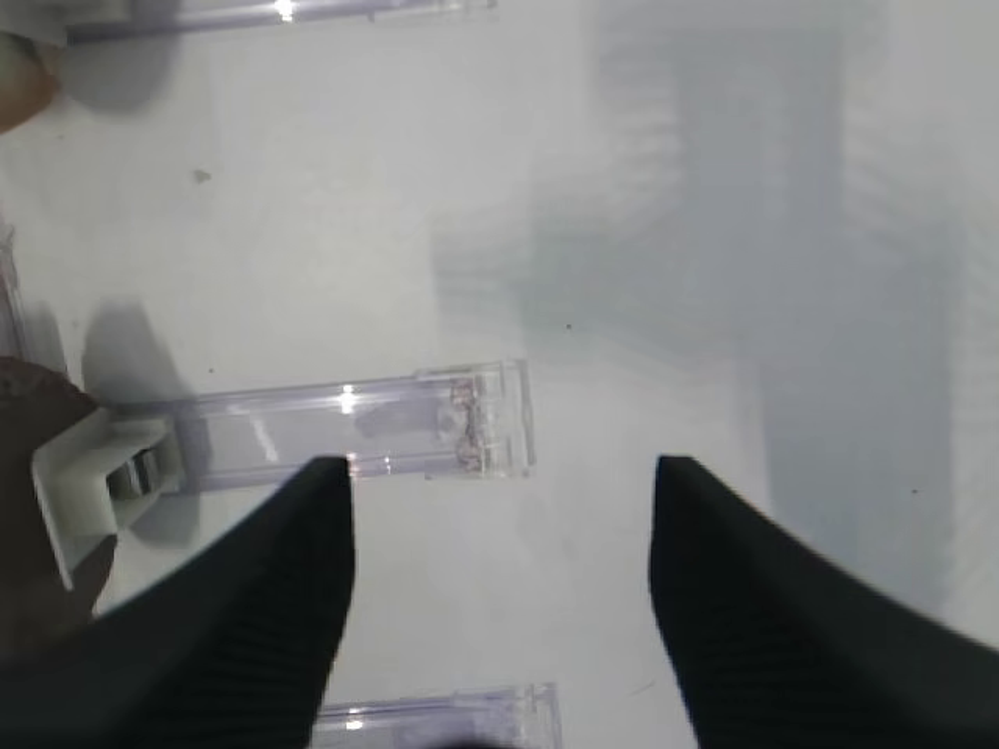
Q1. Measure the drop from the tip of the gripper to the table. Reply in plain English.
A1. I'd estimate 5.2 in.

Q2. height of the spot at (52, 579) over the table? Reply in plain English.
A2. It's 2.1 in up.

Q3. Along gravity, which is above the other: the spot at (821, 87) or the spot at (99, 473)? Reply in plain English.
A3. It's the spot at (99, 473).

